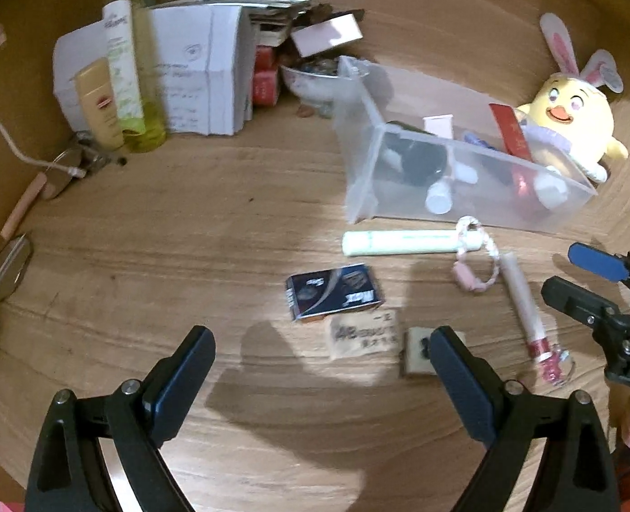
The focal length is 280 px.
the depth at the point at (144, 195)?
roughly 19.2 centimeters
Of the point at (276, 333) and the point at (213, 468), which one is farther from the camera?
the point at (276, 333)
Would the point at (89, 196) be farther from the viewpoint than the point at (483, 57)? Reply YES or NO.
NO
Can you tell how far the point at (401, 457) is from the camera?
roughly 10.7 centimeters
